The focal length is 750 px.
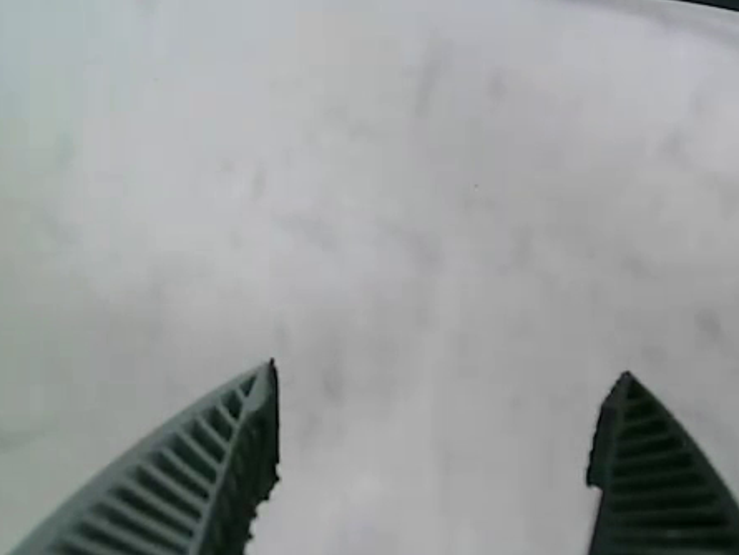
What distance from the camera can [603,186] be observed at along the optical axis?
17.0 cm

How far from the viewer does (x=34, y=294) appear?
167 mm

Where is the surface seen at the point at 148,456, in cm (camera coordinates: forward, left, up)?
(10.1, 3.0, -2.4)

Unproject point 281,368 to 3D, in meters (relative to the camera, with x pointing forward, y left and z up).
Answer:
(0.164, 0.019, -0.020)

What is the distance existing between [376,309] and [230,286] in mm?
33

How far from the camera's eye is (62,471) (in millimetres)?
161

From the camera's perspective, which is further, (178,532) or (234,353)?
(234,353)

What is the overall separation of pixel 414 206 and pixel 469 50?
39 mm

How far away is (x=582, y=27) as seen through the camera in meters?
0.17

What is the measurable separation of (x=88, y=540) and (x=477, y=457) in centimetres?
9.2

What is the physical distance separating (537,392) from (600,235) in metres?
0.04

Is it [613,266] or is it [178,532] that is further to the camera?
[613,266]

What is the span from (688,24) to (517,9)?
0.04m

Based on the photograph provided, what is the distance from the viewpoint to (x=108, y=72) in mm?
174

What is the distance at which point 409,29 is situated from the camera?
175mm

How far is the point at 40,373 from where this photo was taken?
164mm

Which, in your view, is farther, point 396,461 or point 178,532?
point 396,461

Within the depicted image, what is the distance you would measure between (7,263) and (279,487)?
0.08 m

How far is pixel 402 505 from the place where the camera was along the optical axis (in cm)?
16.1

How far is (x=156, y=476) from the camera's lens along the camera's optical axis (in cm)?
9.9

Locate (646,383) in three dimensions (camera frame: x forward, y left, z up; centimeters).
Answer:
(16.5, -5.7, -2.2)
